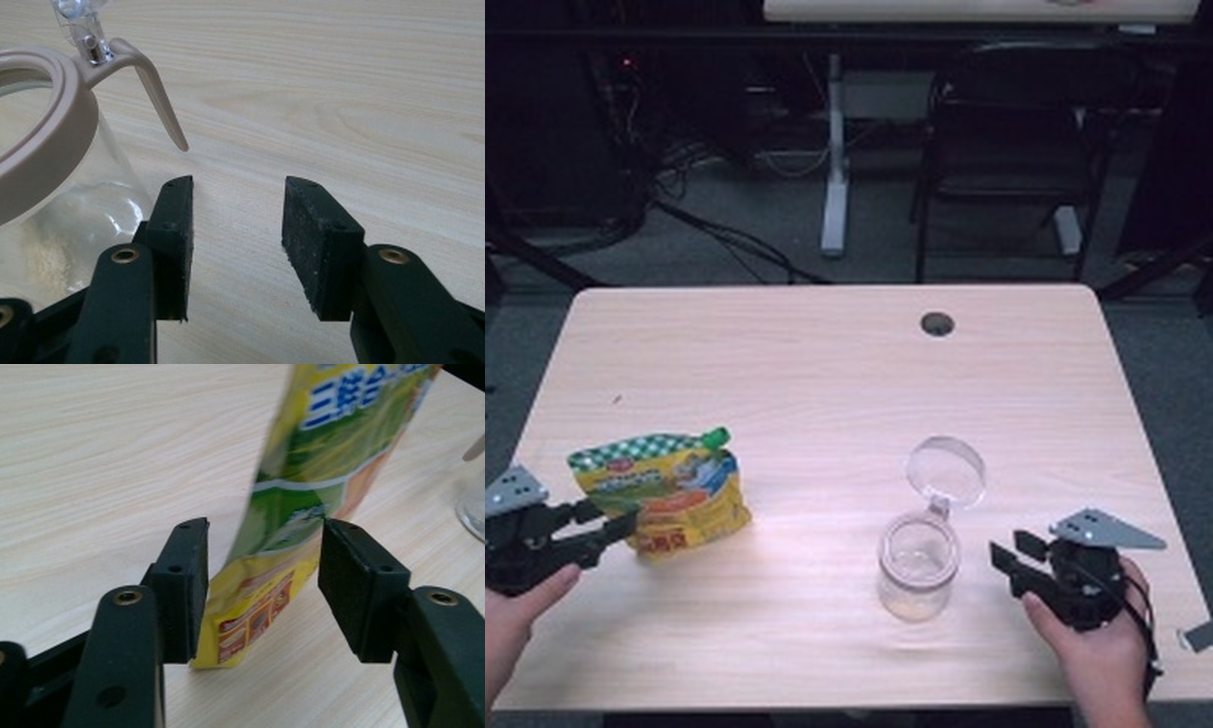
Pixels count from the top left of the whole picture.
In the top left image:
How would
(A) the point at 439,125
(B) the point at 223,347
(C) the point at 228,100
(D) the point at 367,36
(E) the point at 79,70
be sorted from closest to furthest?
1. (E) the point at 79,70
2. (B) the point at 223,347
3. (A) the point at 439,125
4. (C) the point at 228,100
5. (D) the point at 367,36

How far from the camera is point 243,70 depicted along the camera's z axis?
0.251m

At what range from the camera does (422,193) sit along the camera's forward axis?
0.177m

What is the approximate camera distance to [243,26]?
0.288 metres

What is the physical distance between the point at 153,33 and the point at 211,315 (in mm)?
257

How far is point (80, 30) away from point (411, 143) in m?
0.177

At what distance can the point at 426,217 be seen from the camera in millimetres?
169

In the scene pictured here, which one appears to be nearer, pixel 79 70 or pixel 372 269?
pixel 372 269

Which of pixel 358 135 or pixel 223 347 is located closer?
pixel 223 347

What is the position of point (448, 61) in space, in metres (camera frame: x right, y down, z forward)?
(0.138, -0.082, 0.236)

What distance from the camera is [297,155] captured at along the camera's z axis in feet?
0.649

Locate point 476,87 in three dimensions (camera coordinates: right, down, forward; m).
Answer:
(0.145, -0.059, 0.219)

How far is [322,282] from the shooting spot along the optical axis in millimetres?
79

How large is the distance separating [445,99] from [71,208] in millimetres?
233

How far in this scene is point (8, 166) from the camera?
85 millimetres

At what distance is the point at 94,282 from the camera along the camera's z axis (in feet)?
0.196

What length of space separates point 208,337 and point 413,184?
128 mm
